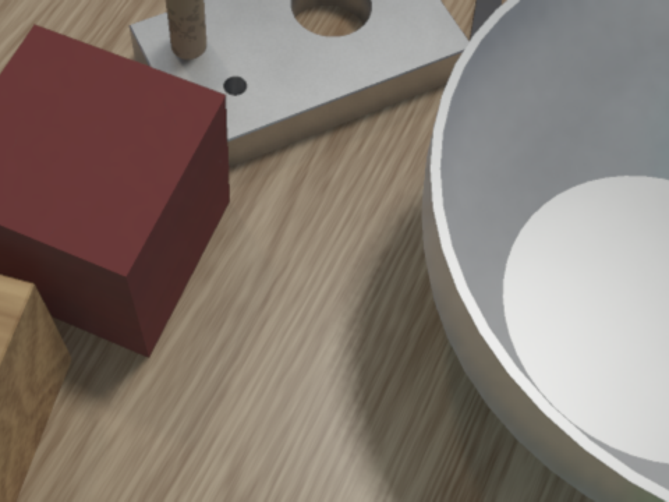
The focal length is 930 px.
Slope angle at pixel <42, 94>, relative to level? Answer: approximately 0 deg
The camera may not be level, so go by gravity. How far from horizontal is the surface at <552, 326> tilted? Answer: approximately 0 deg
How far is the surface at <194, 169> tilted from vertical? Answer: approximately 1 deg
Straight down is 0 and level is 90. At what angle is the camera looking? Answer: approximately 27 deg
